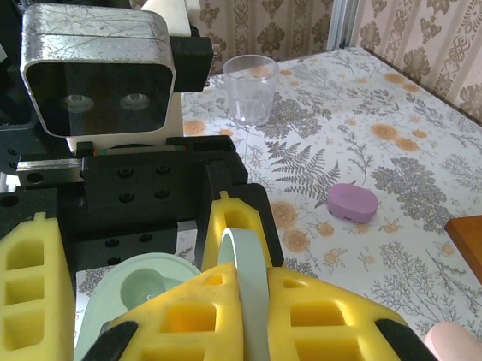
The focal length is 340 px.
Input: lateral offset of the purple case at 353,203 from the gripper fingers? Tell me briefly.
Output: 12.1 cm right or so.
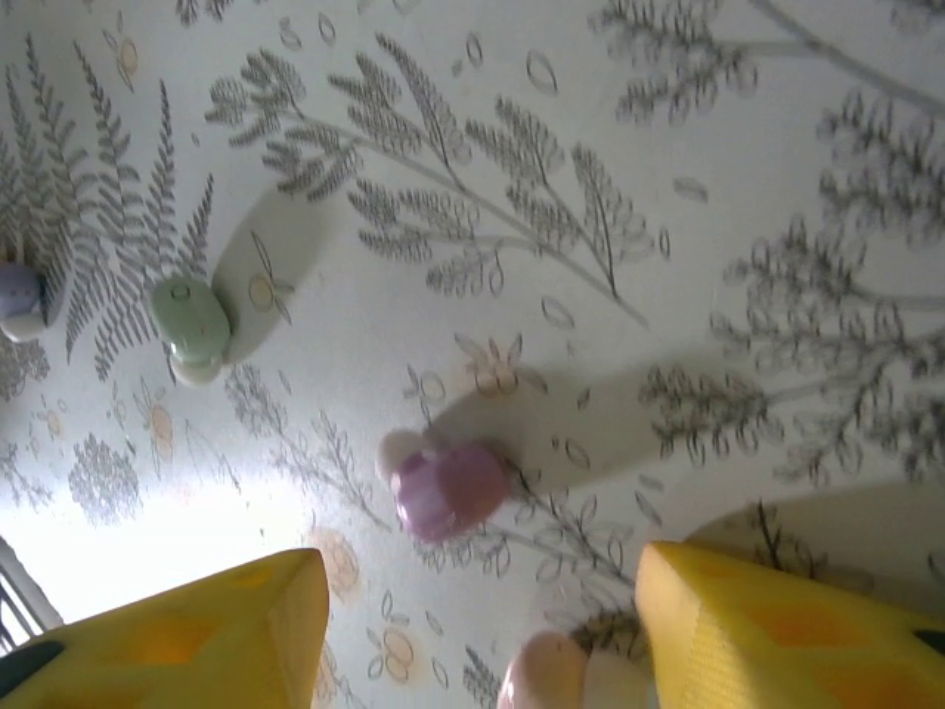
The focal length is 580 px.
Input: lateral offset of the pinkish earbud at 545,677 from the gripper fingers? Tell me briefly.
Output: 1.0 cm right or so.
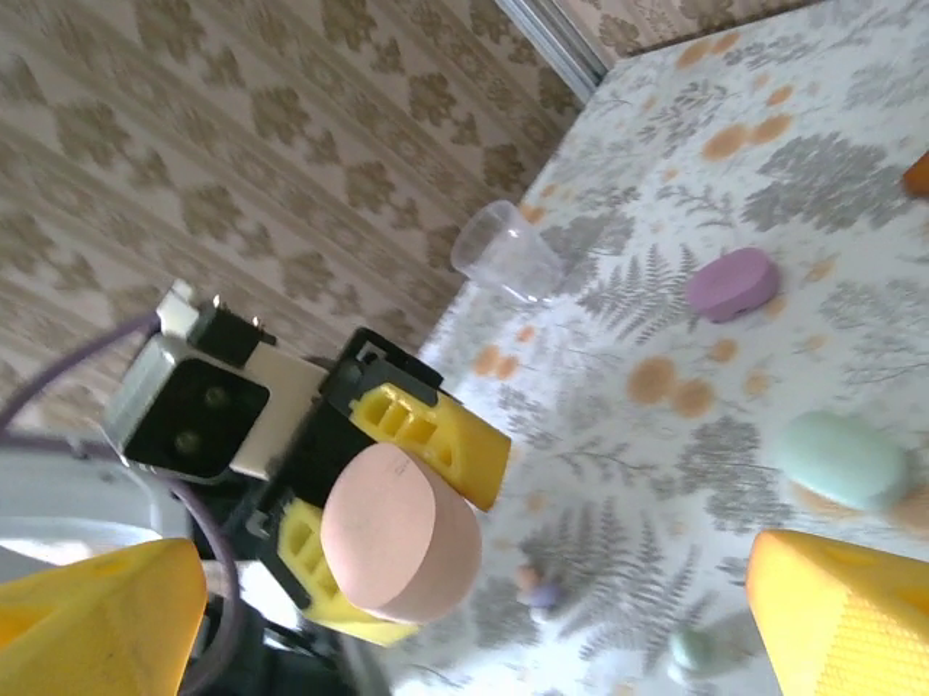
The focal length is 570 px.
Input: lateral offset of the purple case at 729,283 from the gripper fingers? Tell me briefly.
Output: 18.0 cm right or so.
